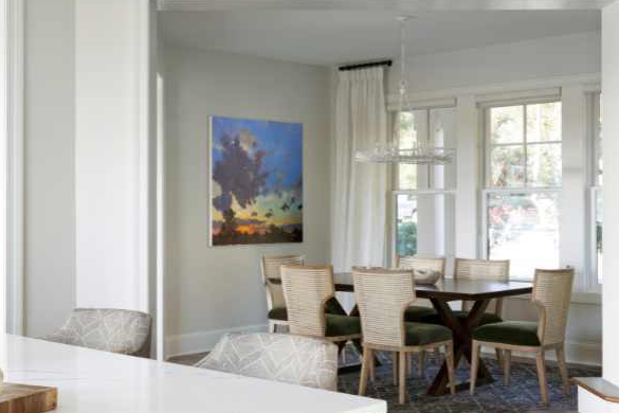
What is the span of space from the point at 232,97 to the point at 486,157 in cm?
246

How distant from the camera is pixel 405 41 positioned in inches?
323

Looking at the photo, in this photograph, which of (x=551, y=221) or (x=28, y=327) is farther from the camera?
(x=551, y=221)

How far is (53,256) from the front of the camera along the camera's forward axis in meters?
4.56

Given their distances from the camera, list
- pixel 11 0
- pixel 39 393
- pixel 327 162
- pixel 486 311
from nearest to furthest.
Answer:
pixel 39 393
pixel 11 0
pixel 486 311
pixel 327 162

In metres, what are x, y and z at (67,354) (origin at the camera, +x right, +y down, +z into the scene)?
(-0.68, 0.41, 2.52)

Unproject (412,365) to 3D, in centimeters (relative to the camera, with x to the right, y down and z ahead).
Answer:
(85, 132, 754)

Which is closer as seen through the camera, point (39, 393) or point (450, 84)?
point (39, 393)

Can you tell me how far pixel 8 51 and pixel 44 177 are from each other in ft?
2.07

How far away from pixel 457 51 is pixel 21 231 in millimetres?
5287

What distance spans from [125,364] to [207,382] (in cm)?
35

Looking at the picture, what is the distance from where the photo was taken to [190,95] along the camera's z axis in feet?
27.3

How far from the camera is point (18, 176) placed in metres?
4.40

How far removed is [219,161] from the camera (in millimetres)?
8517

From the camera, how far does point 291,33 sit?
25.4 feet

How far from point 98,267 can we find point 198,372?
8.30 ft

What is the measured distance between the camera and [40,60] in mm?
4497

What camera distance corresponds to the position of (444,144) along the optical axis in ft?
28.9

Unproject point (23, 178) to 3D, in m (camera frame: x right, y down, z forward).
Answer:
(-1.40, -0.14, 4.43)

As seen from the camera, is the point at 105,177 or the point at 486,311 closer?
the point at 105,177

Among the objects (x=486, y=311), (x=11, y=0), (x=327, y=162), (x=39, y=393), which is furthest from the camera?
(x=327, y=162)

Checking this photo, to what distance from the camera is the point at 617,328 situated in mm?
4811

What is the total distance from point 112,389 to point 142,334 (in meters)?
1.24
